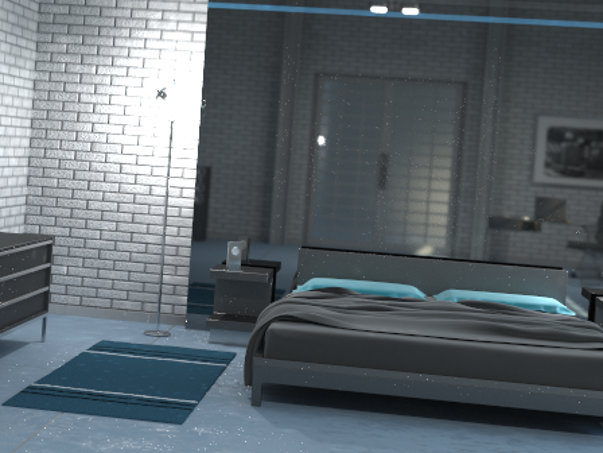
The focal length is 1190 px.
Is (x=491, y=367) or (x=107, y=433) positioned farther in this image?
(x=491, y=367)

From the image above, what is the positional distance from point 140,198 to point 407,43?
224cm

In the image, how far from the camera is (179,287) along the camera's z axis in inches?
346

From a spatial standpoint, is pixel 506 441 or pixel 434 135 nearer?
pixel 506 441

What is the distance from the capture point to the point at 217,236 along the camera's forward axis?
338 inches

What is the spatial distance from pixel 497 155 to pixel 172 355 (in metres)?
2.69

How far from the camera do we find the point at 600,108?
27.4 ft

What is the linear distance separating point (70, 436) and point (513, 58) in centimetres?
446

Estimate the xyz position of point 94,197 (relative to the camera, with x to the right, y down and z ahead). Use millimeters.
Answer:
(-1537, -215, 8794)

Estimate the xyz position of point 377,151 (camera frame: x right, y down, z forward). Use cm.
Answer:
(53, -53, 847)

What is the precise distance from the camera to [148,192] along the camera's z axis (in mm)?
8760

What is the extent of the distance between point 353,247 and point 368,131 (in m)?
0.83

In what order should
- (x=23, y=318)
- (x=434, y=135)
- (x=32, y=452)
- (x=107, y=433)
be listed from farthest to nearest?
(x=434, y=135) → (x=23, y=318) → (x=107, y=433) → (x=32, y=452)

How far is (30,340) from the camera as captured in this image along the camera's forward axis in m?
7.65

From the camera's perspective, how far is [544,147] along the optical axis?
330 inches

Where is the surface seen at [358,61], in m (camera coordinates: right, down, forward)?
(0.40, -1.17, 8.45)

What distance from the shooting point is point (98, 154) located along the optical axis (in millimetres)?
8770

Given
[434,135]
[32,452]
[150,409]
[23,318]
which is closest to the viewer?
[32,452]

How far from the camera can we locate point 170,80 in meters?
8.70

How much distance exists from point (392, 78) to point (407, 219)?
990mm

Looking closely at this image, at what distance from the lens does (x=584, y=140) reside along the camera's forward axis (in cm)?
837

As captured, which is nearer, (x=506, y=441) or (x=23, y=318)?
(x=506, y=441)

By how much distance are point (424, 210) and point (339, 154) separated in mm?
713
